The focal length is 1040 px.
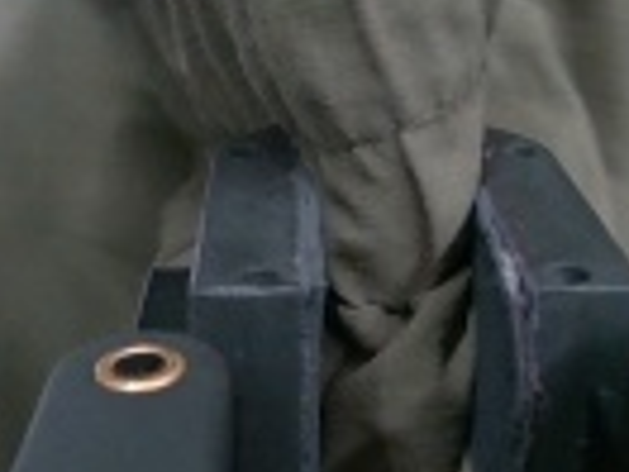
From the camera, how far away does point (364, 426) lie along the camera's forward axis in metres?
0.099

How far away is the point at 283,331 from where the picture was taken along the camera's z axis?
0.276ft

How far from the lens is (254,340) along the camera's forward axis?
0.084m

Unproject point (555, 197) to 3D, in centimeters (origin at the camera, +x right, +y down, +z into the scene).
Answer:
(2.4, -0.4, 10.3)

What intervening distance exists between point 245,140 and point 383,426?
0.115 feet

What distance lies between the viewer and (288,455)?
0.279 ft

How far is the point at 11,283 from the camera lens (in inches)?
6.98

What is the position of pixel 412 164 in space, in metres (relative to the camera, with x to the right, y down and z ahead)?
(0.010, -0.007, 0.102)

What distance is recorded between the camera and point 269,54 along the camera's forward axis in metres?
0.103

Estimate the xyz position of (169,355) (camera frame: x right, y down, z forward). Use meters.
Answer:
(-0.011, 0.009, 0.079)

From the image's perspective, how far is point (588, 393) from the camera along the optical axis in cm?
8.4

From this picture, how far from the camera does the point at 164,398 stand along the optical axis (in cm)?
7.4

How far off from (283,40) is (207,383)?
40 millimetres

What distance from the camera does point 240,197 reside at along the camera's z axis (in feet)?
0.328
